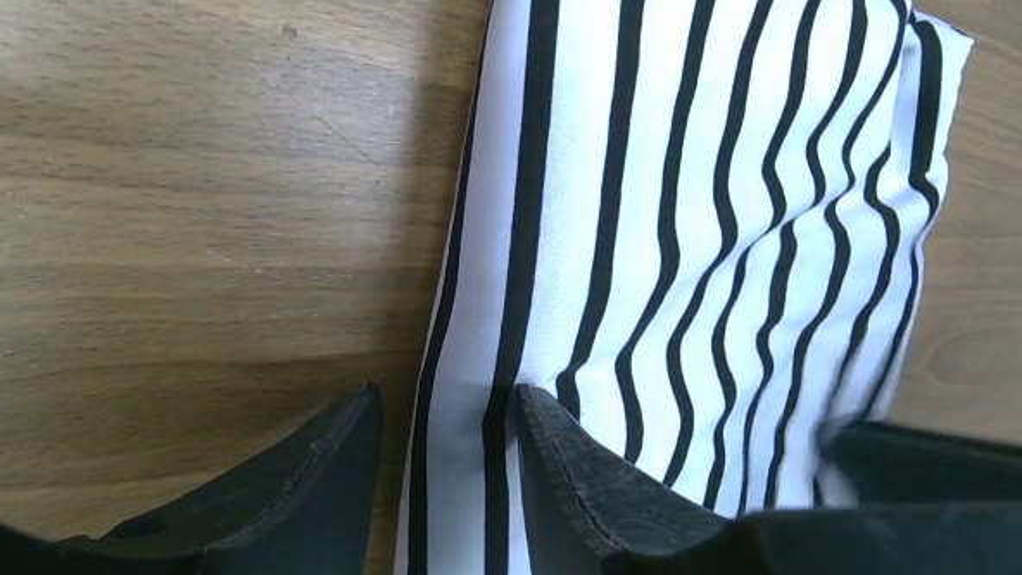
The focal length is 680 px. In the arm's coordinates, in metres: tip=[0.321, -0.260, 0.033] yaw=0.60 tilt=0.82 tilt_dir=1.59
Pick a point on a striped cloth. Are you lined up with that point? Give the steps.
Striped cloth: pixel (701, 187)
Where the gripper would land if lowered straight down: (433, 390)
Offset right in the image ~ 0.079 m
Offset up in the image ~ 0.044 m
Image right, in the arm's axes = (cos(yaw), sin(yaw)) = (cos(0.60), sin(0.60)) = (0.825, 0.565)
Image up, in the arm's axes = (-sin(yaw), cos(yaw)) = (-0.565, 0.825)
Move = offset right * image right + offset up * image up = 0.079 * (0.825, 0.565) + 0.044 * (-0.565, 0.825) = (0.040, 0.081) m
New position = tip + move = (0.321, -0.260) + (0.040, 0.081) = (0.361, -0.179) m
Distance to move = sqrt(0.040**2 + 0.081**2) = 0.090 m
Lined up (within 0.02 m)? 0.090 >= 0.02, so no
